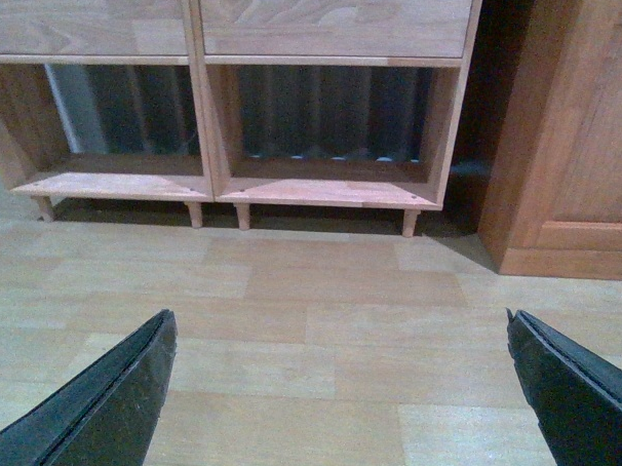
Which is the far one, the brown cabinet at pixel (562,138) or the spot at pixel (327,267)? the spot at pixel (327,267)
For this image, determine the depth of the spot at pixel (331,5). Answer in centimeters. 85.5cm
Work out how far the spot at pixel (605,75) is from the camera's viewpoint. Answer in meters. 0.778m
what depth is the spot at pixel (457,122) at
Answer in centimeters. 97.4cm
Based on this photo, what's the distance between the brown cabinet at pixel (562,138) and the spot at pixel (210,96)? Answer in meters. 0.792m
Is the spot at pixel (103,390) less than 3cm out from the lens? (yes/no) no
